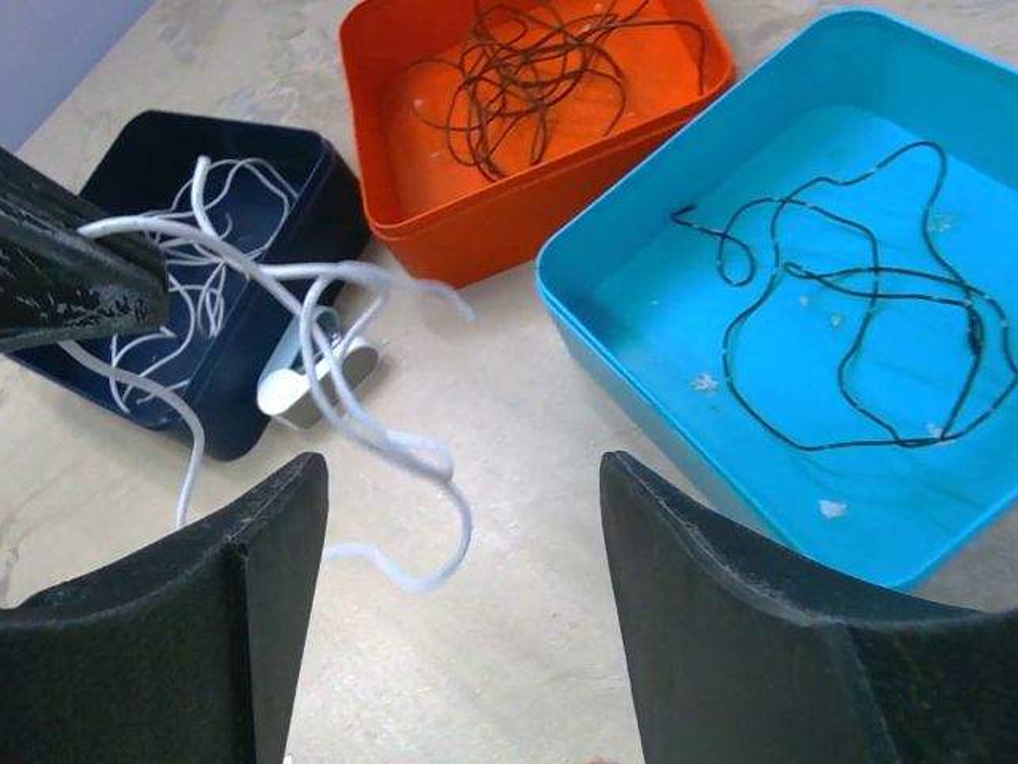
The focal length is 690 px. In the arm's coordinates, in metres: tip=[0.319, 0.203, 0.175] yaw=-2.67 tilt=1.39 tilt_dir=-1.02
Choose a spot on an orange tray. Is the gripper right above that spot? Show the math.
Orange tray: pixel (463, 226)
Spot straight below the gripper: (609, 599)
Offset right in the picture: about -0.045 m
Offset up in the picture: about 0.169 m
Picture right, in the arm's axes = (cos(yaw), sin(yaw)) = (cos(-2.67), sin(-2.67)) = (-0.891, -0.454)
Picture up, in the arm's axes = (-sin(yaw), cos(yaw)) = (0.454, -0.891)
Move = offset right * picture right + offset up * picture up = -0.045 * (-0.891, -0.454) + 0.169 * (0.454, -0.891) = (0.117, -0.130) m
Goal = tip + move = (0.319, 0.203) + (0.117, -0.130) = (0.436, 0.073) m
Distance to move = sqrt(0.117^2 + (-0.130)^2) = 0.175 m
Lined up (within 0.02 m)? 0.175 >= 0.02, so no
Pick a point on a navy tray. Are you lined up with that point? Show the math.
Navy tray: pixel (145, 167)
Spot straight below the gripper: (609, 599)
Offset right in the picture: about -0.283 m
Offset up in the picture: about 0.298 m
Picture right, in the arm's axes = (cos(yaw), sin(yaw)) = (cos(-2.67), sin(-2.67)) = (-0.891, -0.454)
Picture up, in the arm's axes = (-sin(yaw), cos(yaw)) = (0.454, -0.891)
Move = offset right * picture right + offset up * picture up = -0.283 * (-0.891, -0.454) + 0.298 * (0.454, -0.891) = (0.387, -0.137) m
Goal = tip + move = (0.319, 0.203) + (0.387, -0.137) = (0.706, 0.066) m
Distance to move = sqrt(0.387^2 + (-0.137)^2) = 0.411 m
Lined up (within 0.02 m)? 0.411 >= 0.02, so no
